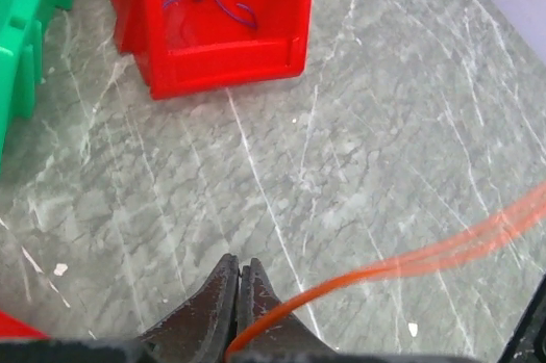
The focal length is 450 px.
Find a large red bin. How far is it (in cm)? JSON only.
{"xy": [200, 51], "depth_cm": 28.2}
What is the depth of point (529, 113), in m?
0.504
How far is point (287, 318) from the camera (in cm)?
9.3
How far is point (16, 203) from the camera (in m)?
0.249
